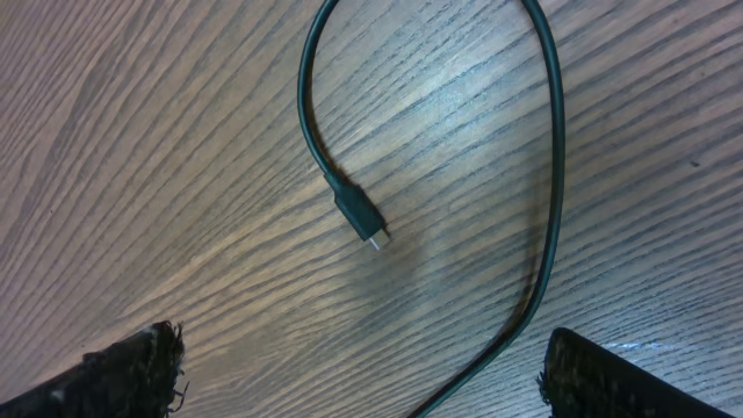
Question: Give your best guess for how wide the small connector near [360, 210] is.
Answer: 13 mm.

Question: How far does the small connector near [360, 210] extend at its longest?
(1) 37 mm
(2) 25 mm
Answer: 1

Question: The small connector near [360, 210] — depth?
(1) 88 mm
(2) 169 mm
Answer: 2

